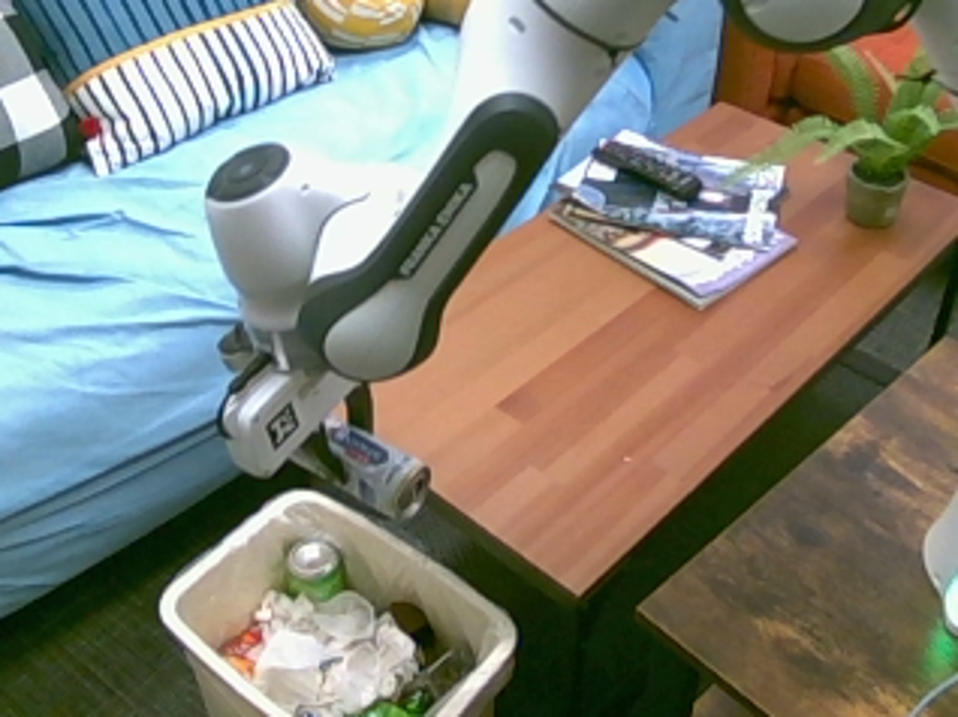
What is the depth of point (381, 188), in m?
0.891
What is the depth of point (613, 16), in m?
0.757
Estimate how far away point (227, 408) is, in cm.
93.9
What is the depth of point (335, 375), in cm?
101.6
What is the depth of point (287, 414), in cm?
98.0
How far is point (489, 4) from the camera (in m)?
0.774
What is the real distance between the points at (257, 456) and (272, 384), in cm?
6.0
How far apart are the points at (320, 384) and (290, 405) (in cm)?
3.3
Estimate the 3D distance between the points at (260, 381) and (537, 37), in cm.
38.4
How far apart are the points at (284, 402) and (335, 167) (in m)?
0.209
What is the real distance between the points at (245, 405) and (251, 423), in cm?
1.5
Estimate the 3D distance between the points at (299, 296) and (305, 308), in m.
0.013
